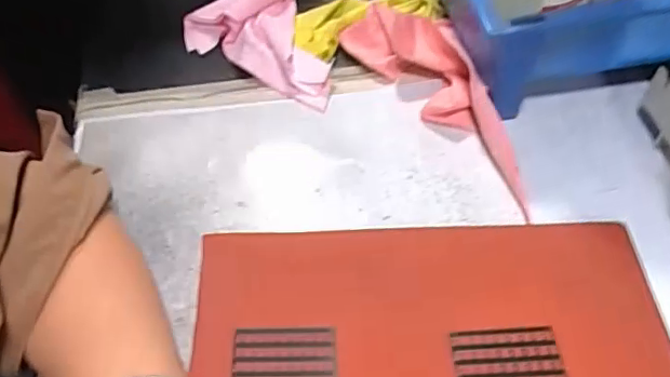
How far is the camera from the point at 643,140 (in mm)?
438

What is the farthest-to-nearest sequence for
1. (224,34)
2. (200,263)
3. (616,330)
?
(224,34)
(200,263)
(616,330)

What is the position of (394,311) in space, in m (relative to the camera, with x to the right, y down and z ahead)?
(0.033, 0.070, 0.344)

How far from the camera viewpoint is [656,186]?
0.415 metres

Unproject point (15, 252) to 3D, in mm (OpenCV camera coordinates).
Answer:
(-152, 30, 278)

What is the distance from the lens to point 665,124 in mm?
411

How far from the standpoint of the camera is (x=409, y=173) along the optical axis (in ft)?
1.367

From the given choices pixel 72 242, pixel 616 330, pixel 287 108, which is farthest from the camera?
pixel 287 108

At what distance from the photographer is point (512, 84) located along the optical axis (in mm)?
438

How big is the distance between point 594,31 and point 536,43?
3.7 centimetres

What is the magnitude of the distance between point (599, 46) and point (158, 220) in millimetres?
314

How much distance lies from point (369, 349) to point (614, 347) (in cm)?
12.8

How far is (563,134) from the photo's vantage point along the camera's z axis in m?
0.439

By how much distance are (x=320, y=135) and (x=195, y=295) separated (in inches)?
6.06

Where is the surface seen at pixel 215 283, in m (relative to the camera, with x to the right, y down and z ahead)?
(-0.073, 0.058, 0.365)

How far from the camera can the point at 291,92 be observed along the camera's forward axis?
0.468 metres

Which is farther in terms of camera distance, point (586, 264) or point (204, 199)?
point (204, 199)

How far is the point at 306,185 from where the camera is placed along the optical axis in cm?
41.0

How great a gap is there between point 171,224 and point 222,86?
13.4cm

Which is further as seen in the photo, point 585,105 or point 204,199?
point 585,105

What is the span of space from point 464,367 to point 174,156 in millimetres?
241

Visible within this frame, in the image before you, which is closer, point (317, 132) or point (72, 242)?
point (72, 242)

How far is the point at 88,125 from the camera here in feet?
1.488
